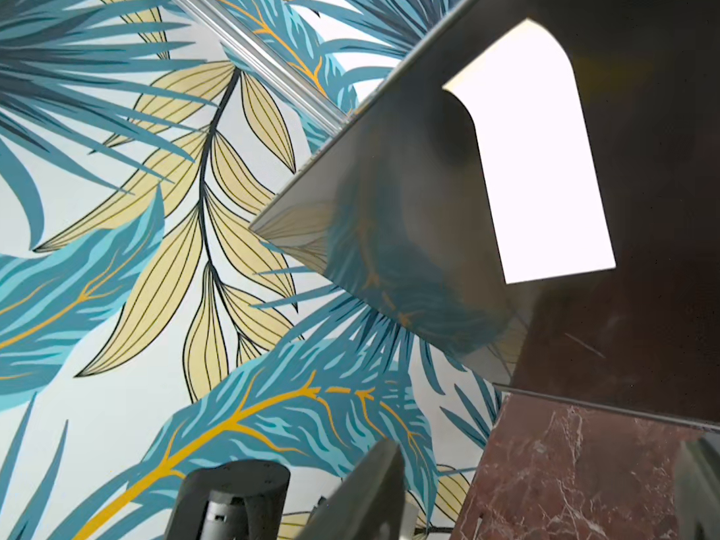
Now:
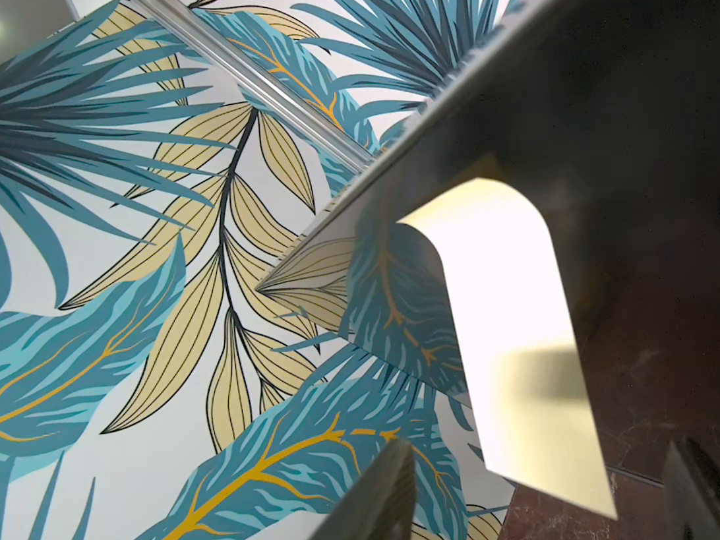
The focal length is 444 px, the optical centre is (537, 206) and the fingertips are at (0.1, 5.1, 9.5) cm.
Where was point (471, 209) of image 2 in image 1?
[507, 69]
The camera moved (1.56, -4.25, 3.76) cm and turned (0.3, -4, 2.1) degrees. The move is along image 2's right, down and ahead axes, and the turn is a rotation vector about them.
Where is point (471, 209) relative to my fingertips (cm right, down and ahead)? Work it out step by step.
Match in image 1: (507, 69)
Lens distortion: small, but non-square pixels can throw off triangulation
Depth ≈ 11.0 cm
Right of the camera = (x - centre x) * depth / focal length = (471 - 537) * 11.0 / 444 = -1.6 cm
Down from the camera = (y - centre y) * depth / focal length = (209 - 206) * 11.0 / 444 = 0.1 cm
Offset = (right, down, depth) - fingertips = (-1.6, 0.1, 11.0) - (0.1, 5.1, 9.5) = (-1.7, -5.0, 1.5) cm
Between the fingers? no
